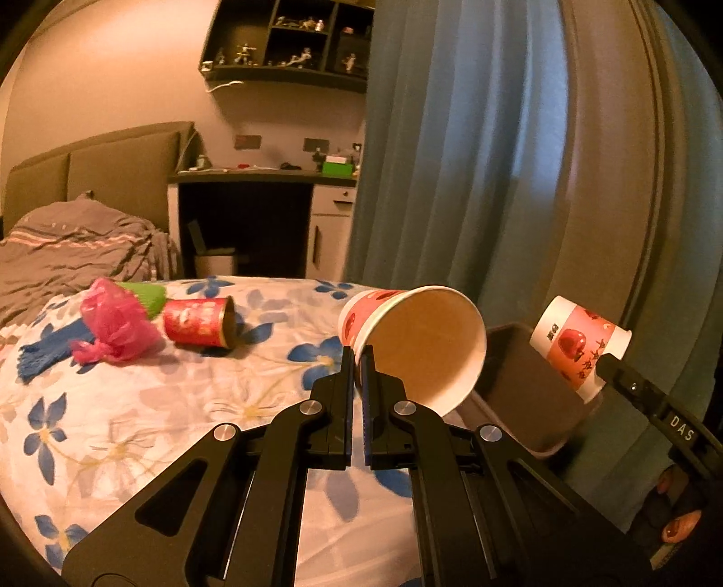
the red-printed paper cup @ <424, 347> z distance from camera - 15.3 cm
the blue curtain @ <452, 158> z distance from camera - 67.3 cm
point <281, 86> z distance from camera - 136.5 cm
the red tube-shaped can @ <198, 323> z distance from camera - 26.4 cm
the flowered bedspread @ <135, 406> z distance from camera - 18.0 cm
